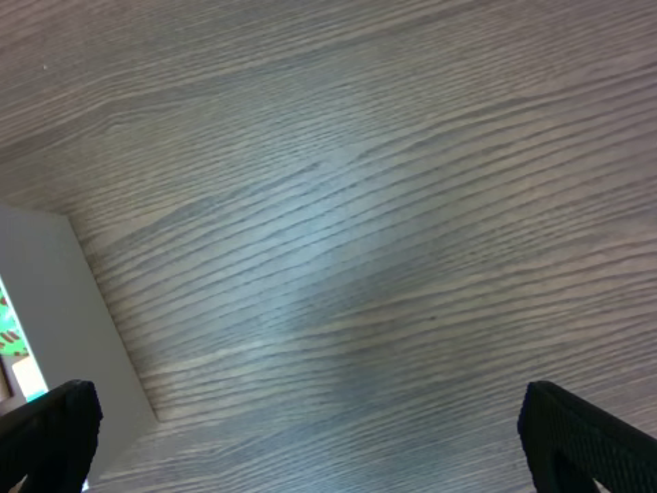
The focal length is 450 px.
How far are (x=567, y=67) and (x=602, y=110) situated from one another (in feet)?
0.14

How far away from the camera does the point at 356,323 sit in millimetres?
348

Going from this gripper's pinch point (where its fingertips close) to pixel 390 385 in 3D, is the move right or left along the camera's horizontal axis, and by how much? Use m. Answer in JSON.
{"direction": "right", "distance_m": 0.053}

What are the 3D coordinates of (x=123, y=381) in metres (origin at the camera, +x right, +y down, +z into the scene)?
(-0.154, 0.102, 0.325)

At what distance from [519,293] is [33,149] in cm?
41.0

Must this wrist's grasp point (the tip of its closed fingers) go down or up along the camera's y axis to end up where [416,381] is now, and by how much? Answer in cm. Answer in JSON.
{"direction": "down", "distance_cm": 6.9}

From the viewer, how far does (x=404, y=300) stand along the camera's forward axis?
0.35 metres

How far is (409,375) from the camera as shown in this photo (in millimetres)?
347

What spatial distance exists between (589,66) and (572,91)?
23 millimetres

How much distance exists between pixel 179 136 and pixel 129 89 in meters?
0.06

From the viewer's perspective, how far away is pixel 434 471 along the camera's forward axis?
0.34 metres

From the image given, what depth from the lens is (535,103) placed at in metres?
0.35

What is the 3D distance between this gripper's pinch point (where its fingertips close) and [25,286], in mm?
253

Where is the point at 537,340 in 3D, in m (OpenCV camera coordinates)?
(0.158, 0.071, 0.347)

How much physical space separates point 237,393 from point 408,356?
137 mm

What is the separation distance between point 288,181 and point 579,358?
26.1cm

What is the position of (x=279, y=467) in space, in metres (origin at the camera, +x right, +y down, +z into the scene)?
(-0.038, 0.173, 0.346)

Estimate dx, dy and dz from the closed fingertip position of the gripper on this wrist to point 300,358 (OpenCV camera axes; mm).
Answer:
(-17, 53, 253)

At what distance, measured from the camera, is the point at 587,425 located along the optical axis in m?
0.07

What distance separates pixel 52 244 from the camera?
12.44 inches

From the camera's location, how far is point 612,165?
35.0 centimetres

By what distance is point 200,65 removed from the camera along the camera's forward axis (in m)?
0.36
